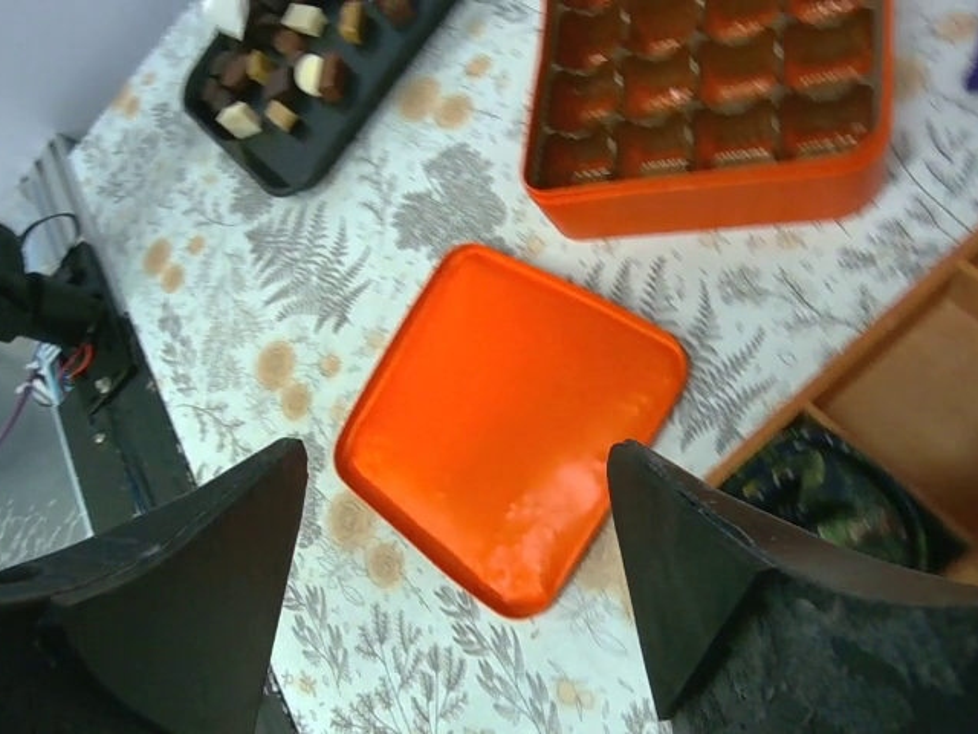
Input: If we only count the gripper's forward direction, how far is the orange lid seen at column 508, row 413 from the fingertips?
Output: Approx. 16.3 cm
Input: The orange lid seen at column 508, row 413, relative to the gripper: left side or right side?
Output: Right
